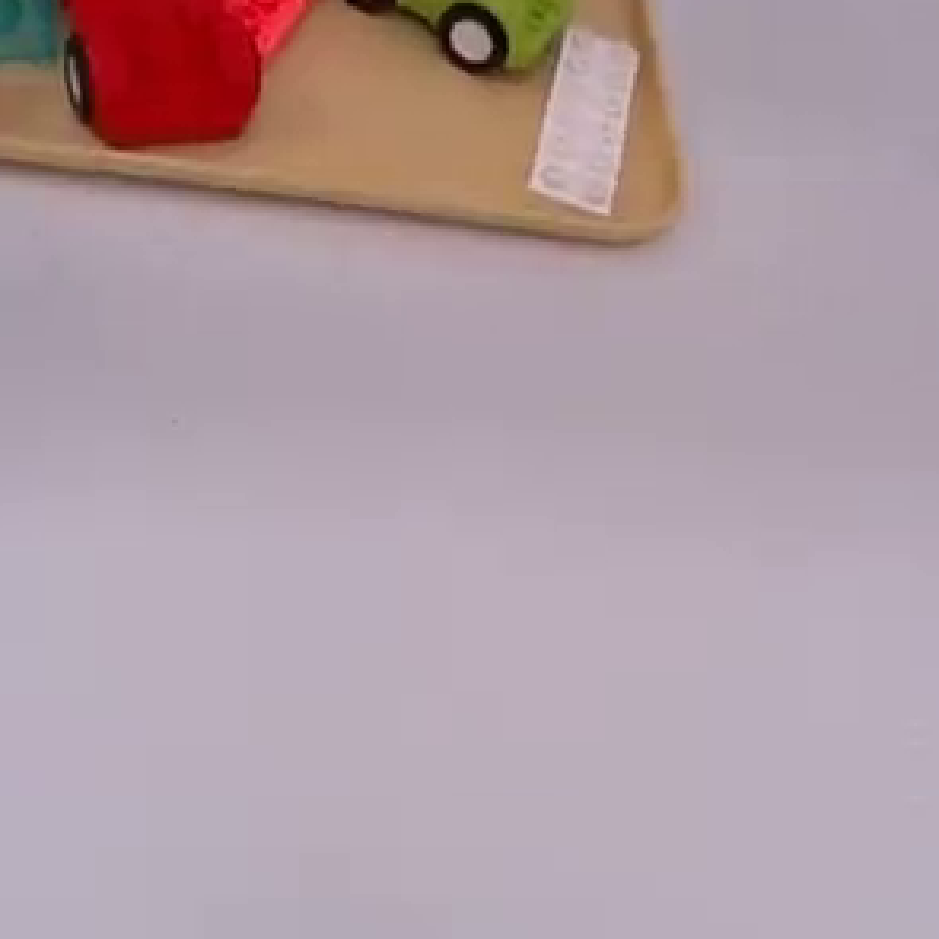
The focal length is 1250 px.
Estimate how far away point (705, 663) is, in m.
0.388
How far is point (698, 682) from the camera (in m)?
0.383
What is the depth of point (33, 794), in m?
0.316
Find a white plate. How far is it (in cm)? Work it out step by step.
Location: (587, 122)
Endpoints: (546, 111), (624, 129)
Size in pixels = √((624 - 546)² + (129 - 111)²) = 80 px
Real size ≈ 3.1 cm
Distance from the camera = focal length × real size / size in pixels = 1250 × 3.1 / 80 = 48.4 cm
